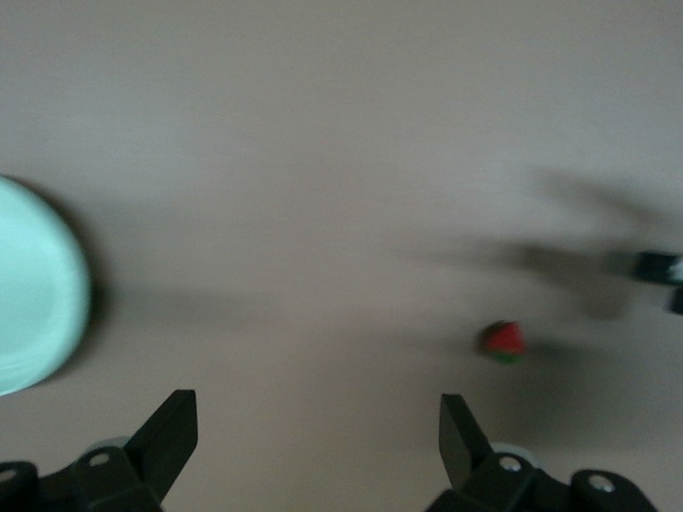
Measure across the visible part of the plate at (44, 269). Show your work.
True size ≈ 15.1 cm
Edge pixels: (44, 203), (44, 378)
Size in the image = 378 - 203 = 175 px
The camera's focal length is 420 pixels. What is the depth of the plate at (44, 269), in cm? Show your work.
Depth = focal length * true size / size in the image = 420 * 15.1 / 175 = 36.2 cm
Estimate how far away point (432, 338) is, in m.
0.391
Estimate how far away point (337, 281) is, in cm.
37.7
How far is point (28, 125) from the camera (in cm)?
34.7
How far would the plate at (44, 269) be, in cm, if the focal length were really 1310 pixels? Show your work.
Depth = focal length * true size / size in the image = 1310 * 15.1 / 175 = 113.0 cm
